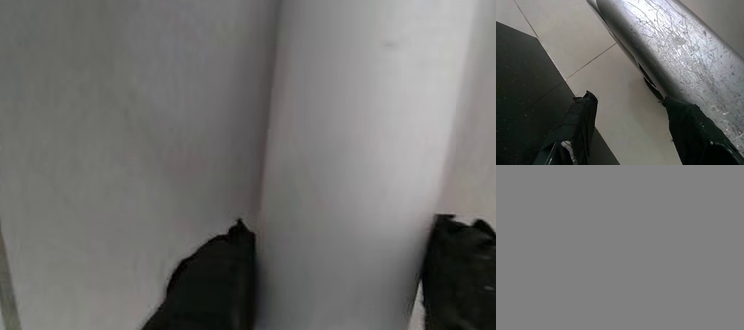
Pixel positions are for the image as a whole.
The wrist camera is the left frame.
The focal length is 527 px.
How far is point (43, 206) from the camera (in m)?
0.11
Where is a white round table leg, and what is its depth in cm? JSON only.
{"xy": [374, 49], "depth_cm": 7.4}
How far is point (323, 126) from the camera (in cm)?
7.9
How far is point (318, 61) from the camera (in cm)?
7.8
